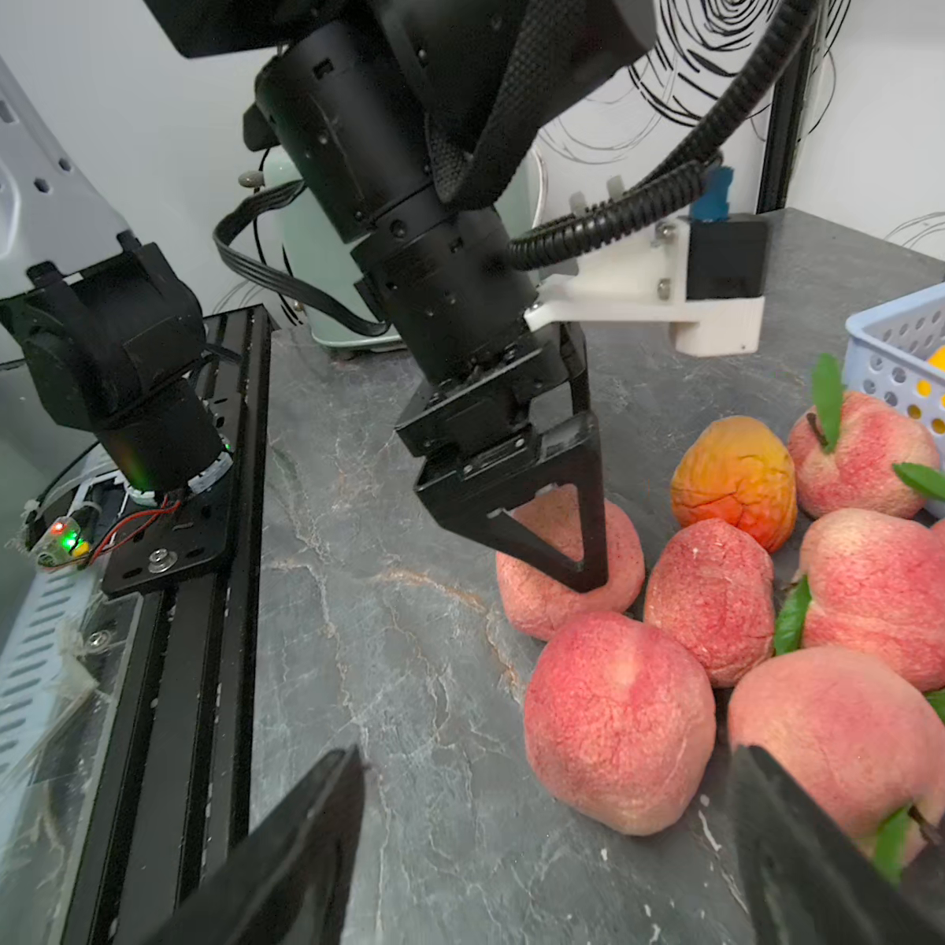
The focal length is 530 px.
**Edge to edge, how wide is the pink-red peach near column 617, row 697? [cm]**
6.7 centimetres

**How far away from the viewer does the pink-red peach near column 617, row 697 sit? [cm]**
18.1 centimetres

